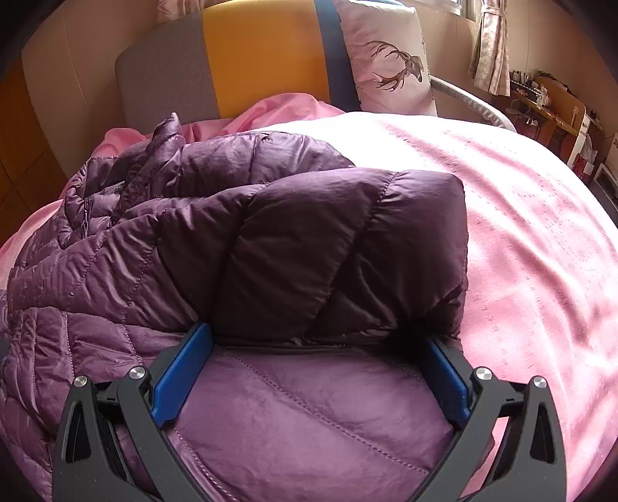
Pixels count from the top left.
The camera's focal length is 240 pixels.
Input: Using depth, how far is the spot at (327, 266) from the spot at (383, 128)?
[A] 23 cm [B] 105 cm [C] 49 cm [D] 226 cm
Output: A
Input: Quick sanity check: the spot at (383, 128) more than 20 cm out from the camera?
[A] Yes [B] No
Output: A
Input: What's the camera depth reading for the spot at (334, 145)?
[A] 47 cm [B] 104 cm [C] 22 cm
Output: C
Input: Can you tell how far the spot at (327, 266) is from the camera?
[A] 14 cm [B] 20 cm [C] 29 cm [D] 9 cm
Output: D
